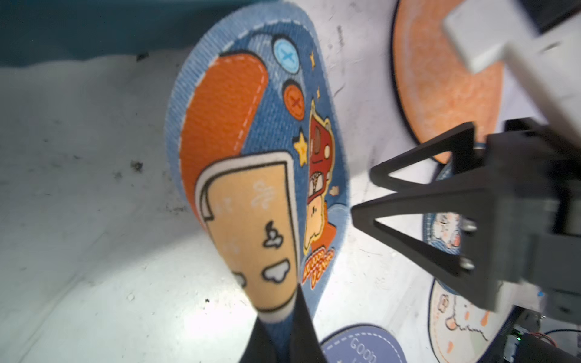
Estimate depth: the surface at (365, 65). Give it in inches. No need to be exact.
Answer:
7
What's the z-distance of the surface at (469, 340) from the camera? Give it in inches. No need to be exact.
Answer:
11
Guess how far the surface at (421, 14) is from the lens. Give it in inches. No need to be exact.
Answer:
8
